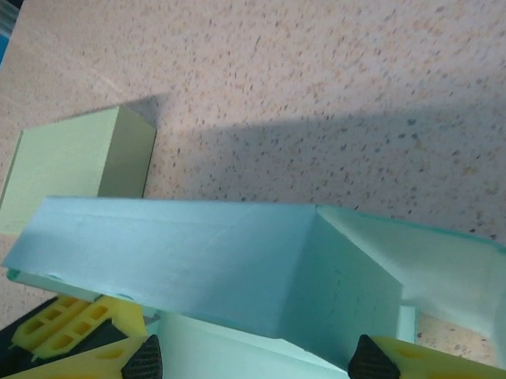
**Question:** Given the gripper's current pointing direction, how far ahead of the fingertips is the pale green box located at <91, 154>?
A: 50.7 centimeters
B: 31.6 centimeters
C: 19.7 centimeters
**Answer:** C

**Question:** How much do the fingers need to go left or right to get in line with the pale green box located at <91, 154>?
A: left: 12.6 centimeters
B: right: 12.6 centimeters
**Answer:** A

